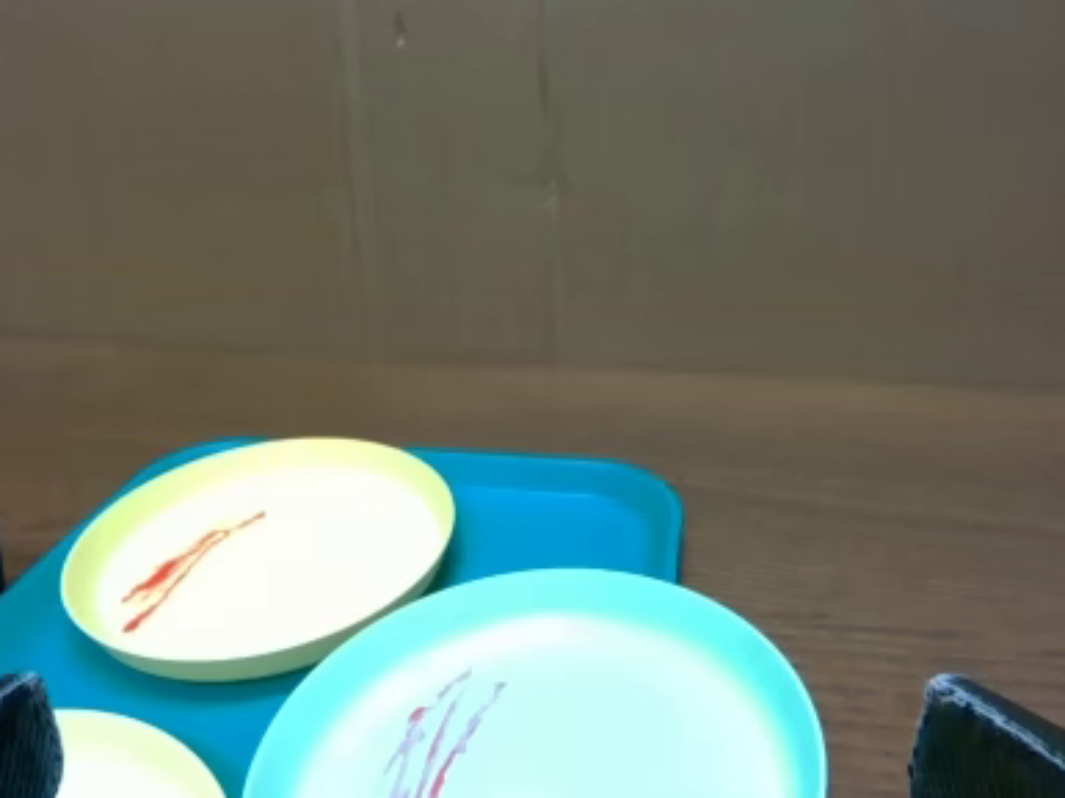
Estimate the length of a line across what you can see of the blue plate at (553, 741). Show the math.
Physical size ~ 18.9 cm
Edge pixels: (269, 731), (820, 731)
Apparent size = 820 - 269 = 551 px
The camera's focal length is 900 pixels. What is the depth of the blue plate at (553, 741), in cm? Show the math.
Depth = focal length * physical size / apparent size = 900 * 18.9 / 551 = 30.9 cm
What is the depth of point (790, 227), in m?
0.574
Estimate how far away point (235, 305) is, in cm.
73.1
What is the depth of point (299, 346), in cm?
72.8
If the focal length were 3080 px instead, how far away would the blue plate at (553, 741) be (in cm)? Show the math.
Depth = focal length * physical size / apparent size = 3080 * 18.9 / 551 = 105.6 cm
